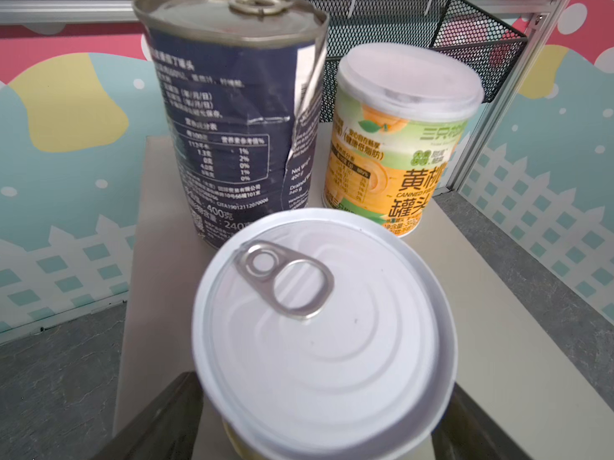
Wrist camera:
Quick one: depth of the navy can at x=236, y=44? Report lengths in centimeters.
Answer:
It's 9.3 centimeters away.
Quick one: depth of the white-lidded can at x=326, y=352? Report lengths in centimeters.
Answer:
It's 7.6 centimeters away.
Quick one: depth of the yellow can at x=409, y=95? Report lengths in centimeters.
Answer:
It's 12.8 centimeters away.
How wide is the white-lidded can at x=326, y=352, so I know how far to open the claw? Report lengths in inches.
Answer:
2.9 inches or so.
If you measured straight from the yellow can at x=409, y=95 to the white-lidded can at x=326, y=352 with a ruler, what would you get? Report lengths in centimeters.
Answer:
Best guess: 11.0 centimeters.
